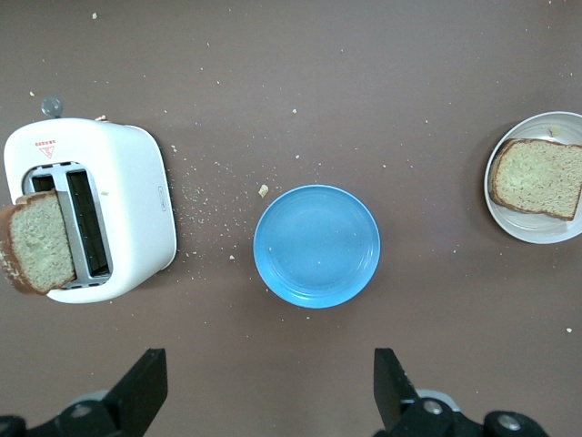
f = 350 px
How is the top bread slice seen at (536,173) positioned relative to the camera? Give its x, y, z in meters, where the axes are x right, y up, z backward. (0.365, 0.074, -0.525)
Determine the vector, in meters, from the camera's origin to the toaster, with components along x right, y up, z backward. (-0.218, 0.061, -0.401)
